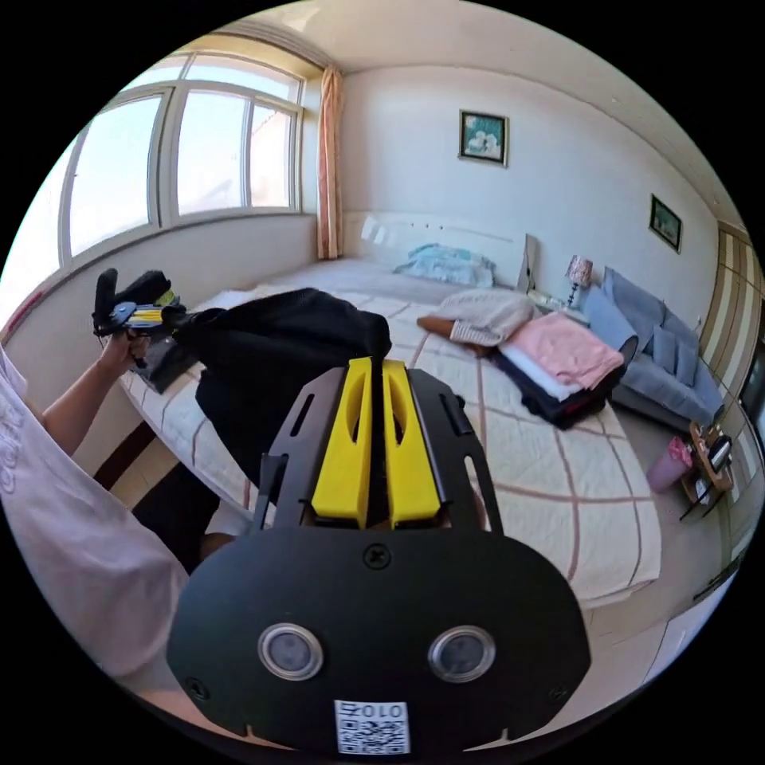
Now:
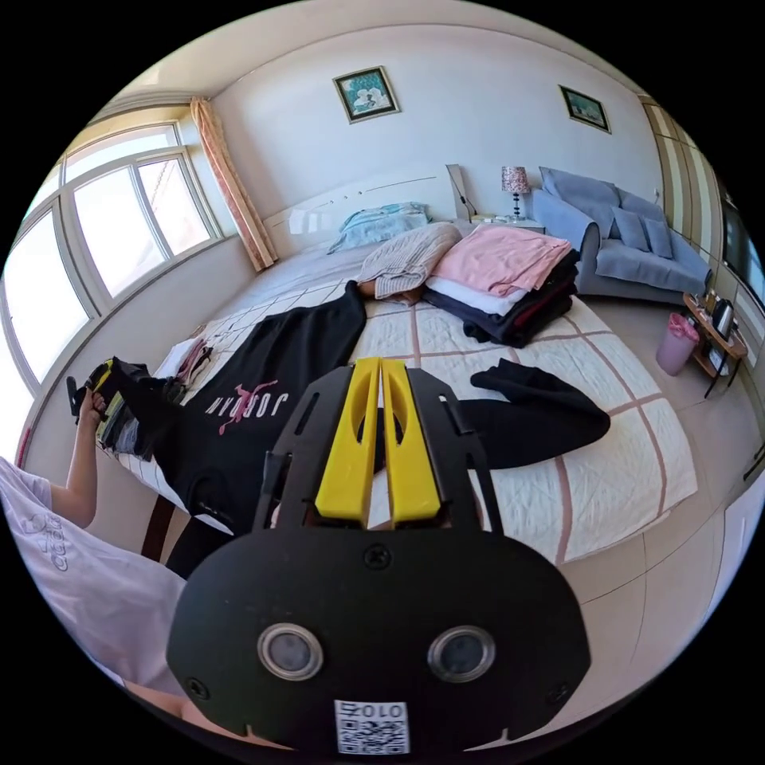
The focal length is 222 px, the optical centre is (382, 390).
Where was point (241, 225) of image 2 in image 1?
[322, 207]
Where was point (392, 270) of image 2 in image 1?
[474, 321]
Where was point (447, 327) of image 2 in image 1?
[508, 390]
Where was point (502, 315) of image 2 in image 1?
[560, 400]
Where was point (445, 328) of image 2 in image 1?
[505, 391]
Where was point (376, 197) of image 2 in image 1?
[453, 238]
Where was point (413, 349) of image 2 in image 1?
[478, 399]
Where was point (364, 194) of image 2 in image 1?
[444, 231]
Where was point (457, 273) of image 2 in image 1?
[531, 349]
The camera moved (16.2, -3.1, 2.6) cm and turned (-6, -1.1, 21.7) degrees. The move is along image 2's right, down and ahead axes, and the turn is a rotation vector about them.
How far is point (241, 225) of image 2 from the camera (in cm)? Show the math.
In image 1: (322, 207)
Lens distortion: too large to triangulate
Estimated depth ≈ 155.0 cm
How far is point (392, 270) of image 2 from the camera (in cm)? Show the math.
In image 1: (474, 321)
Lens distortion: too large to triangulate
Estimated depth ≈ 60.1 cm
